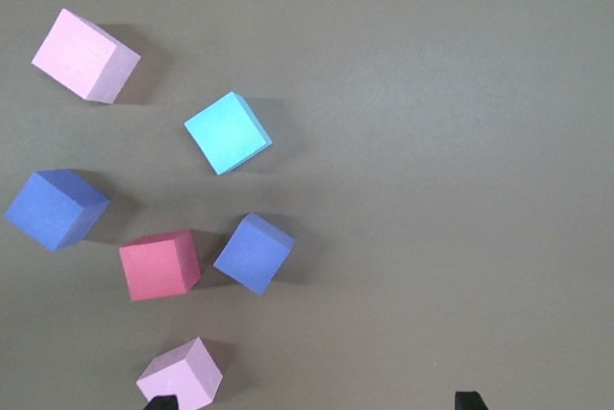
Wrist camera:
In a list sorted by increasing x-coordinate, would an object exactly at the image centre come after or before the pink block @ (78, 54)?
after

When a scanner sweeps this picture from top to bottom, does it reach the pink block @ (78, 54) later than the red block @ (159, 262)?
no

If someone accidentally deleted half the image and the red block @ (159, 262) survived, which half went, left or right?
right

Without any mirroring error, which side of the gripper does the pink block @ (78, 54) show up on in the camera image, left or right?
left

To make more packing room between the gripper and the red block @ (159, 262), which direction should the red block @ (159, 262) be pushed, as seen from the camera, right or left?
left

